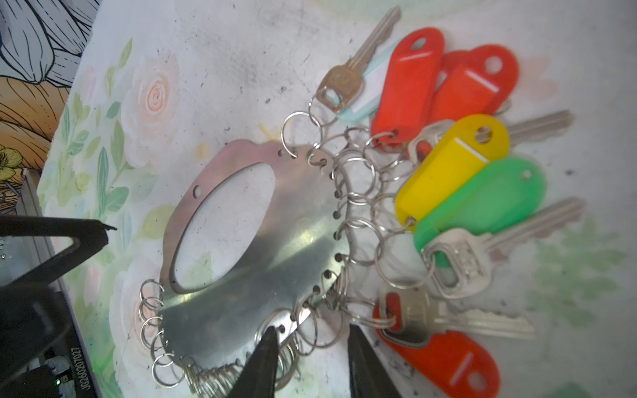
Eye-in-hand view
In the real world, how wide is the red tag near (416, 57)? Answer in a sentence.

A gripper closing on the red tag near (416, 57) needs an opening of about 0.022 m.

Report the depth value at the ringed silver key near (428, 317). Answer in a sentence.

The ringed silver key near (428, 317) is at a depth of 0.093 m.

